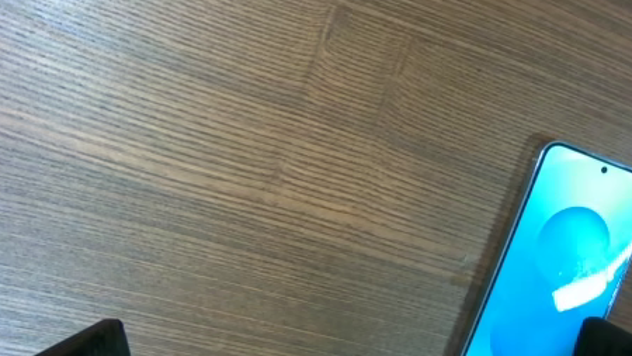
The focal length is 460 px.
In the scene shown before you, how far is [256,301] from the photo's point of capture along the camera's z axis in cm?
21.9

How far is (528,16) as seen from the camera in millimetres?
211

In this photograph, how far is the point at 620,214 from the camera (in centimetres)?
22.1

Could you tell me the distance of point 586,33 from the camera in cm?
21.4

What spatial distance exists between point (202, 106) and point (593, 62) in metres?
0.190

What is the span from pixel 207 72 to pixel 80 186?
7.3 cm

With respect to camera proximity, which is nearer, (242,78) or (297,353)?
(242,78)

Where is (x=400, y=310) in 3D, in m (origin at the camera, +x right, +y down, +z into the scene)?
(0.043, 0.067, 0.226)

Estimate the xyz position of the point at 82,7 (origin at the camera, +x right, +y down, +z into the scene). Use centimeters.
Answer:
(-9.5, -7.0, 19.4)

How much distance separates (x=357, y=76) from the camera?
0.682 feet

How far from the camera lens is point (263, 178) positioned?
0.211 m

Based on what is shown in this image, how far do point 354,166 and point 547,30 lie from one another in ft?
0.377

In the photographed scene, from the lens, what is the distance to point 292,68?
20.5 centimetres

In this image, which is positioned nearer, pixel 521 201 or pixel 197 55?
pixel 197 55

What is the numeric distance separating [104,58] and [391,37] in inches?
4.87

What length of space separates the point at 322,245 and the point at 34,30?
15.1 centimetres

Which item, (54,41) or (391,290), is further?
(391,290)

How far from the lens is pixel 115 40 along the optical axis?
197 millimetres

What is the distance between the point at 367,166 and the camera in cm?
21.4

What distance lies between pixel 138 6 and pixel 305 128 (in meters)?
0.086

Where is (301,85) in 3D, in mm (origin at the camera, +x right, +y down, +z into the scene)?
(-6, -42, 206)
